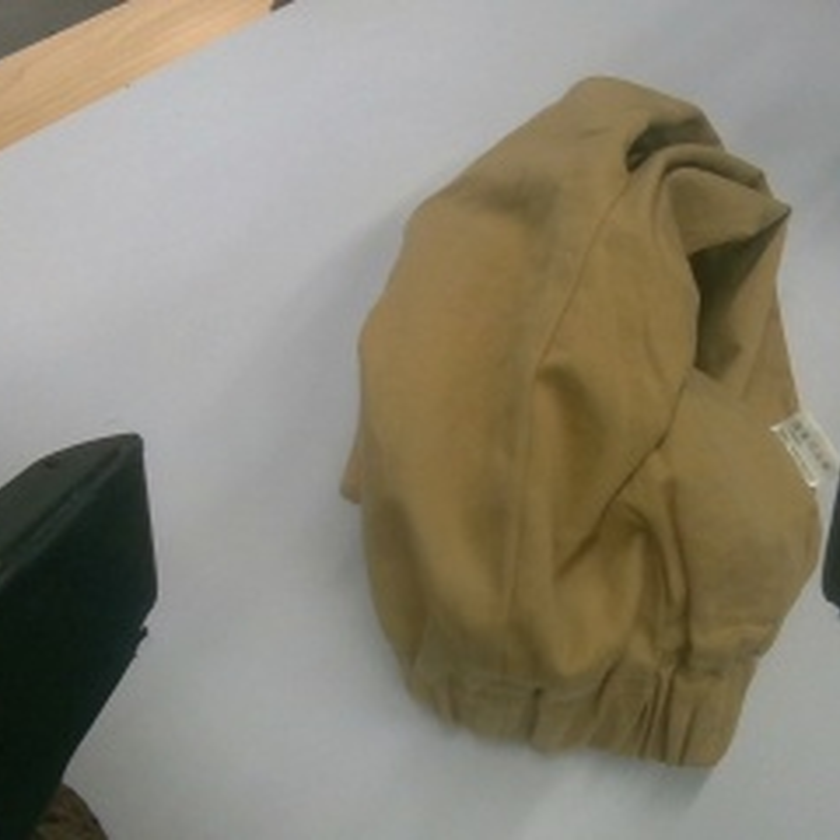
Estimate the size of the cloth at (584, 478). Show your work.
Real size ≈ 21.8 cm
Edges: (552, 748), (633, 85)
Size in the image = √((633 − 552)² + (748 − 85)²) = 668 px
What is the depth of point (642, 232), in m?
0.21
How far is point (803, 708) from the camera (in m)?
0.27
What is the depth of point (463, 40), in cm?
45.4
